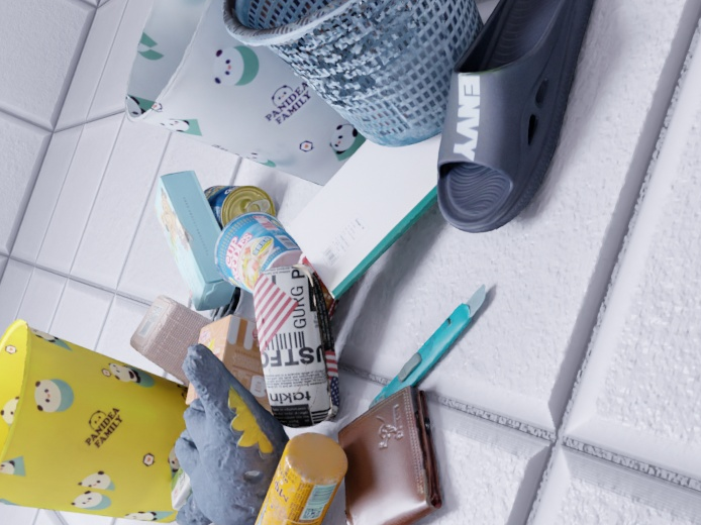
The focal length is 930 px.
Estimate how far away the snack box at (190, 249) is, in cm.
120.7
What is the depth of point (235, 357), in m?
1.002
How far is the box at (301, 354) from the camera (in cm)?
93.4
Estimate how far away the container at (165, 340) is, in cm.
116.8
